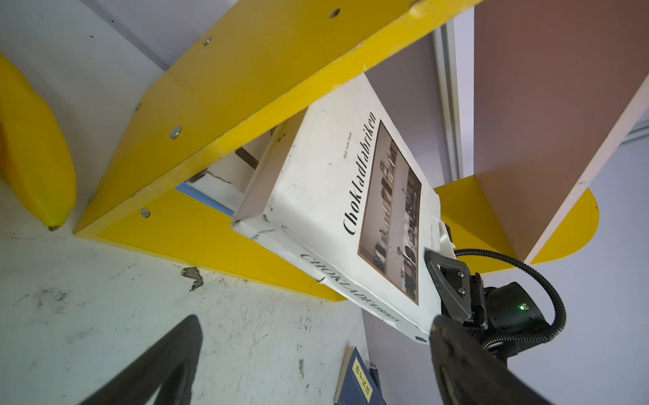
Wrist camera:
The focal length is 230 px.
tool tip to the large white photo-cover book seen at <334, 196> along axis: 69 millimeters
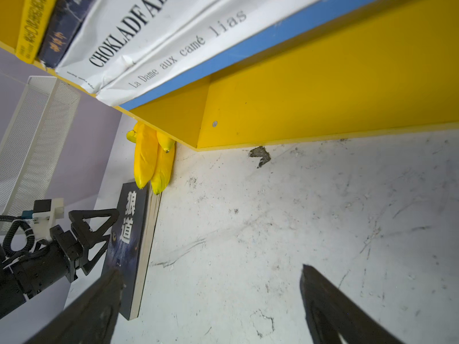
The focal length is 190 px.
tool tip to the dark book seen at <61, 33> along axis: 94 millimeters
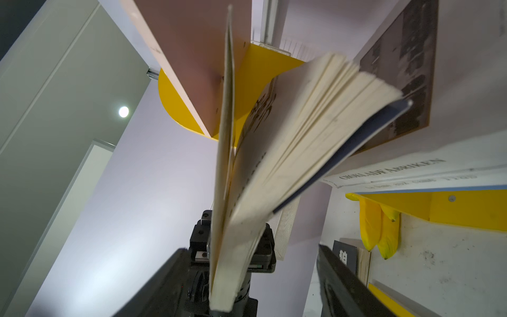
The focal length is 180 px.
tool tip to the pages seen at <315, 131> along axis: 5 millimeters
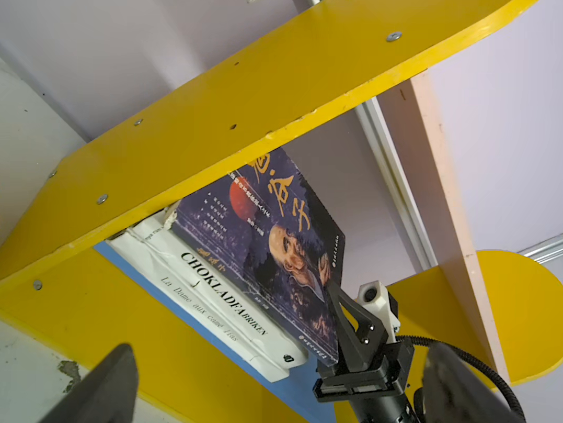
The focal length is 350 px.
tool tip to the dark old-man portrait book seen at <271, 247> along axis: 201 millimeters
